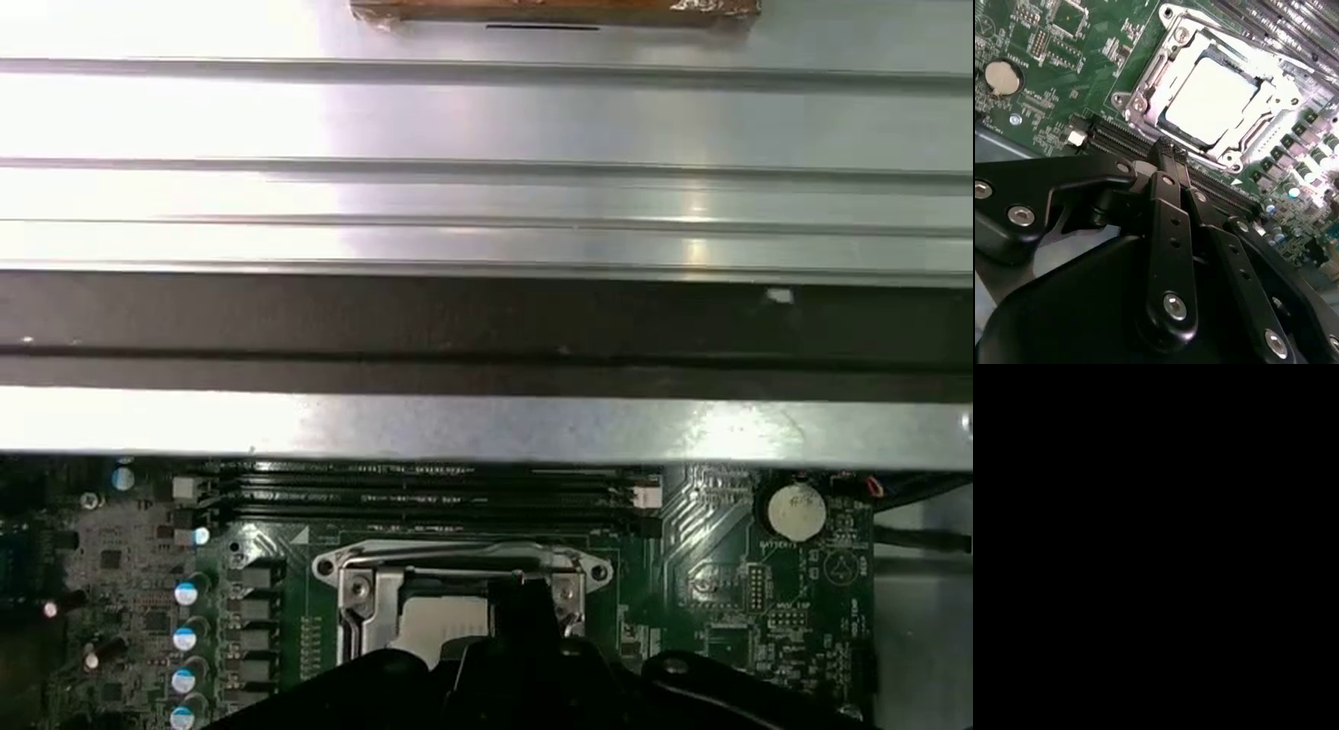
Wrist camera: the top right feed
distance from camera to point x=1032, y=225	7.0 centimetres
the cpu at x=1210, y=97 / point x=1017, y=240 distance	14.4 centimetres
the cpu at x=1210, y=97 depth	17.9 centimetres
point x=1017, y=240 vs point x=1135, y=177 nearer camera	point x=1017, y=240
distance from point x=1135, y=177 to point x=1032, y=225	5.1 centimetres
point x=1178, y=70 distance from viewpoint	17.1 centimetres
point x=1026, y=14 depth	16.0 centimetres
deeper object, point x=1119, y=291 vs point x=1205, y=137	point x=1205, y=137
